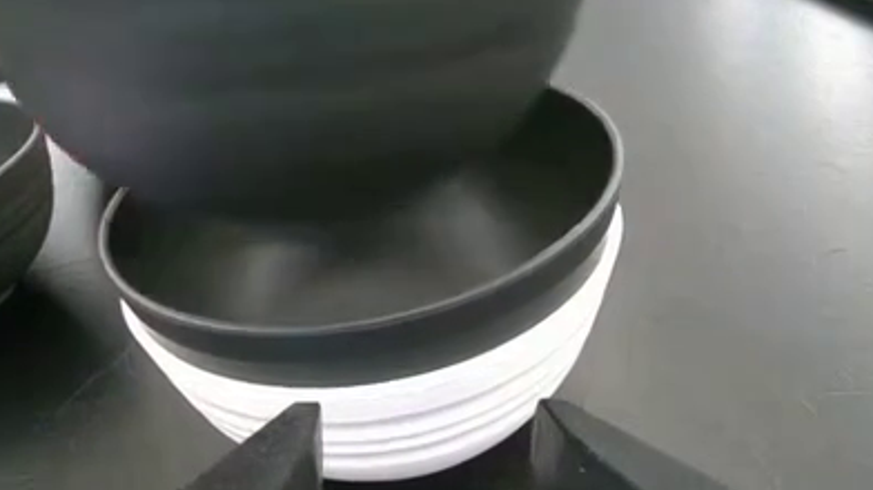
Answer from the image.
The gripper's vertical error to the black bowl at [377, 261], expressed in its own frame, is 2.4 cm down.
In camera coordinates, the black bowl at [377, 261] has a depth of 27.3 cm.
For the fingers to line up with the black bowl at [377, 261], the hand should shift 0.4 cm to the left.
